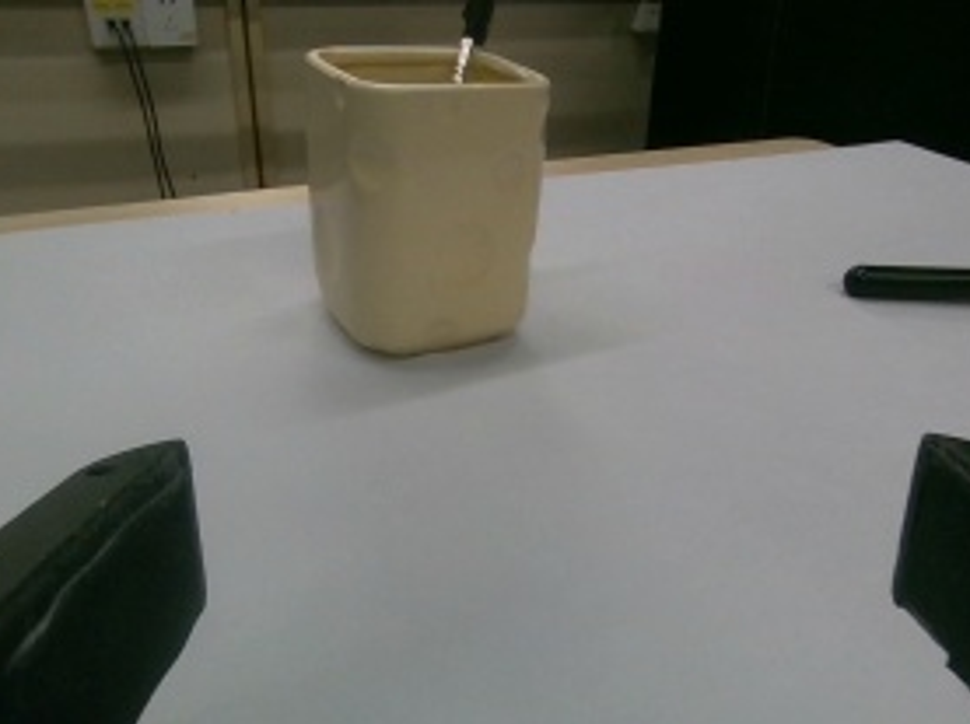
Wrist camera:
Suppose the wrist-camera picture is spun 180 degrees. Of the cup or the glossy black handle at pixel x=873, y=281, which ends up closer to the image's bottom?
The cup.

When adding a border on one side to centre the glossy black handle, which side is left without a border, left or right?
Left.

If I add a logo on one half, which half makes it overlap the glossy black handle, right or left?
Right.

